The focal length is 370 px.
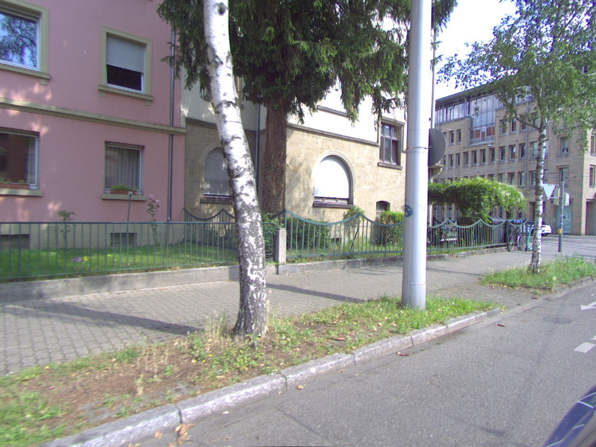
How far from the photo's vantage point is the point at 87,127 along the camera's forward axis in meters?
11.0

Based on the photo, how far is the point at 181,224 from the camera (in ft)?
22.4

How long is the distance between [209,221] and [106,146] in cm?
412

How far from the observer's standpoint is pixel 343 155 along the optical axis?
15158 millimetres

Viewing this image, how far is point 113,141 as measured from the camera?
1144 cm

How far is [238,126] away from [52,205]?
922 centimetres

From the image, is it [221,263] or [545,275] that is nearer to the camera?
[221,263]

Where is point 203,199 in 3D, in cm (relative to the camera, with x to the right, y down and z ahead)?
(-346, -84, 1340)

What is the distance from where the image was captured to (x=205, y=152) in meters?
13.4

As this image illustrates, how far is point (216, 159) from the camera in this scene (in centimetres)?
1396

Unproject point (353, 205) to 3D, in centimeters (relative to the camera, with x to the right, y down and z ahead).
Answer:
(233, -76, 1563)

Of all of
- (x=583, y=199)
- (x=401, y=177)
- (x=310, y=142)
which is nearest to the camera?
(x=310, y=142)

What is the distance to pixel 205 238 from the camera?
1347 centimetres

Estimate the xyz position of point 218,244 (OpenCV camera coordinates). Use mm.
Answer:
(-2734, 710, 12679)

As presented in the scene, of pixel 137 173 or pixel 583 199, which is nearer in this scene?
pixel 137 173

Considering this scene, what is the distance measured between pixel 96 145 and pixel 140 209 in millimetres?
2304

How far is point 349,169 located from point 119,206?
8890 mm

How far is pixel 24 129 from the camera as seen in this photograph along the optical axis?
10.0 m

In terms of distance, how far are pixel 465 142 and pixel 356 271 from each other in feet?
158

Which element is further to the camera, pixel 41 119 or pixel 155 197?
pixel 155 197

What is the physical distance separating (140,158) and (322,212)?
6.77m

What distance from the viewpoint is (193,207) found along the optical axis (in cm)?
1321

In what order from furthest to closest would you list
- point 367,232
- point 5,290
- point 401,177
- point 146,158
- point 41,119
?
point 401,177
point 367,232
point 146,158
point 41,119
point 5,290
